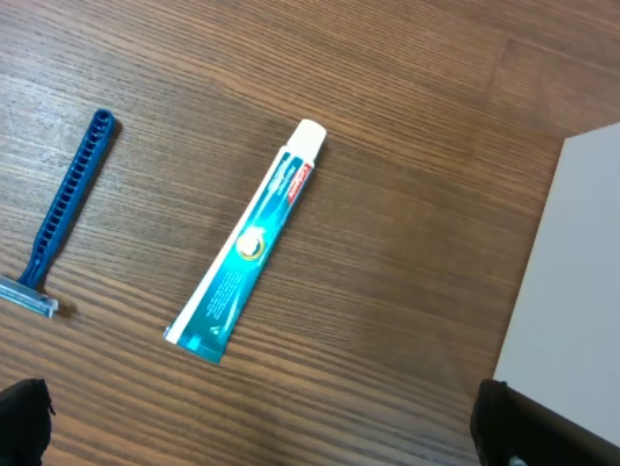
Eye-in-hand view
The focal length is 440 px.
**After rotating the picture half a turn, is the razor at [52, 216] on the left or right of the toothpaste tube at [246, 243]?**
right

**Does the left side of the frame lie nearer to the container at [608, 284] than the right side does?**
no

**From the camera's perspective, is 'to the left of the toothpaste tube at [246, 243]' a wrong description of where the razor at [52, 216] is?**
no

